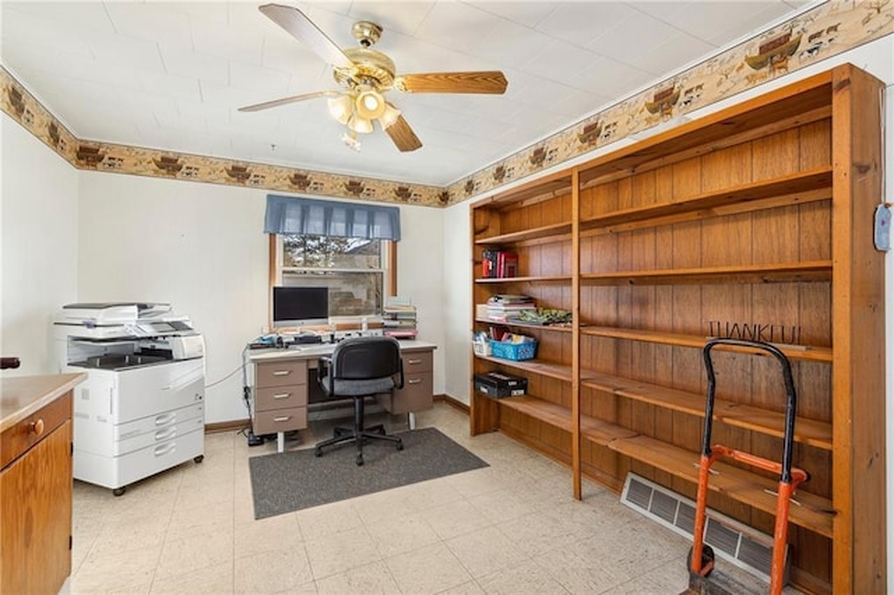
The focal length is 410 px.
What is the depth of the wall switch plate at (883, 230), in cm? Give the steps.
Opposite edges: (884, 202), (884, 252)
Real size ≈ 18.7 cm
Size in pixels = 252 - 202 = 50 px
Depth = focal length × real size / size in pixels = 410 × 18.7 / 50 = 153.3 cm
